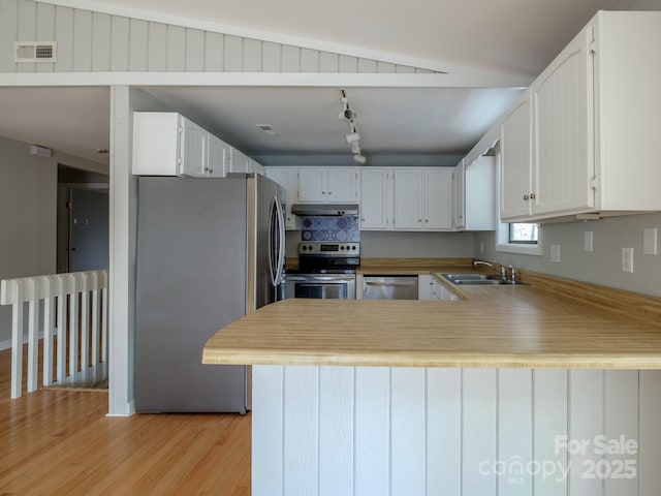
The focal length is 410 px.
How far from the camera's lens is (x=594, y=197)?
4.77 ft

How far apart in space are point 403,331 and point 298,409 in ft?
1.64

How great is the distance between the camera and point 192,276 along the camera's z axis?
2.86m

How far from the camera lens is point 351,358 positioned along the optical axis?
1098mm

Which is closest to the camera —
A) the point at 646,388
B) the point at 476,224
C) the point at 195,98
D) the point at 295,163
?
the point at 646,388

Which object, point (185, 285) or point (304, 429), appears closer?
point (304, 429)

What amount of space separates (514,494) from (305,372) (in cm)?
86

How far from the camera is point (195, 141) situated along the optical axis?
10.2 ft

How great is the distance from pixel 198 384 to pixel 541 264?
2.50 meters

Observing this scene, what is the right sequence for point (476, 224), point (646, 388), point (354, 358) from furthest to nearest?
point (476, 224) → point (646, 388) → point (354, 358)

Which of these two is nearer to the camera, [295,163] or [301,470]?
[301,470]

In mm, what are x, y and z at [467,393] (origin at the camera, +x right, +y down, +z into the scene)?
(487, 516, 1461)

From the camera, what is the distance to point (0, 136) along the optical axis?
448 cm

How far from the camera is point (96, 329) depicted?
3.53 meters

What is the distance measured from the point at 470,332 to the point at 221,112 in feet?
9.64

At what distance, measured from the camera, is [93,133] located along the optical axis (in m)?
4.27

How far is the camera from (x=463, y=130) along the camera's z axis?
13.3ft

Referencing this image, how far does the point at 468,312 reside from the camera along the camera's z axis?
1.71 metres

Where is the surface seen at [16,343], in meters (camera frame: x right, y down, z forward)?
(-2.38, 0.72, 3.11)

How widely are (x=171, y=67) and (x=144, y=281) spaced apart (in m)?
1.48

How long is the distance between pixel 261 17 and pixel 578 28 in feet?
6.02

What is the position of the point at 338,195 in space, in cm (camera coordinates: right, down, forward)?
(9, -62, 491)

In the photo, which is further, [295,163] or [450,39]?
[295,163]
